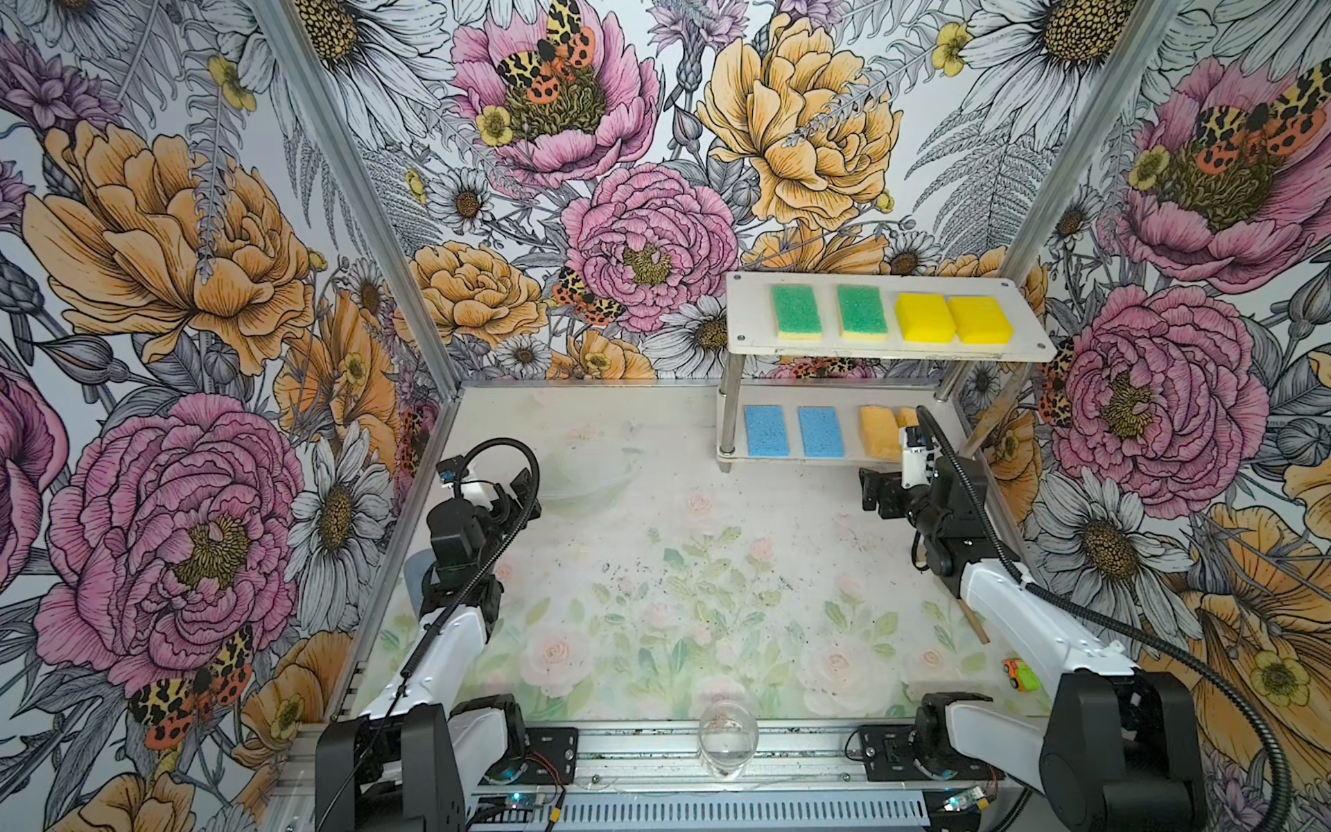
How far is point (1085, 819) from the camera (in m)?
0.414
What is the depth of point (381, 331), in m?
1.009
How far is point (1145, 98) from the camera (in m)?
0.769
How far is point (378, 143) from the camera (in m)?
0.878
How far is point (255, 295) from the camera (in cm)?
70.6
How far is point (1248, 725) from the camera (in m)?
0.394
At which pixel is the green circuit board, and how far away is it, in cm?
(975, 794), 72.1 cm
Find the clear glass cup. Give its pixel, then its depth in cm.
(728, 733), 78.3 cm
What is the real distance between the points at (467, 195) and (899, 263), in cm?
83.5
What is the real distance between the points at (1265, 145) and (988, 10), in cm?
38.9
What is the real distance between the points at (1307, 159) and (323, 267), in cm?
128.0
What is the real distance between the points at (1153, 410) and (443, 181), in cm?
118.3
